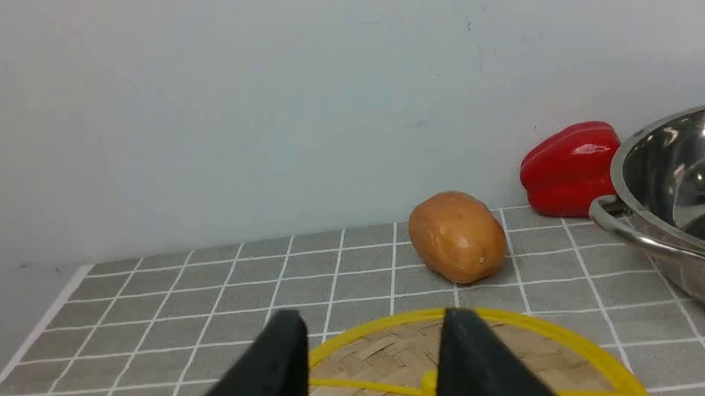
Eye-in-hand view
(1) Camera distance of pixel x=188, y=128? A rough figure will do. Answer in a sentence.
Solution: Its depth is about 22 in.
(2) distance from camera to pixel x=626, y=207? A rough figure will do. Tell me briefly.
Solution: 17 in or so.
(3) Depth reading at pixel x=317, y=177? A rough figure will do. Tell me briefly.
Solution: Roughly 23 in.
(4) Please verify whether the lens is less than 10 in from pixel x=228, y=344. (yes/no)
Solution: no
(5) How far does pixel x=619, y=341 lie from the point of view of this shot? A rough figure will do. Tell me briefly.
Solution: Looks like 16 in.
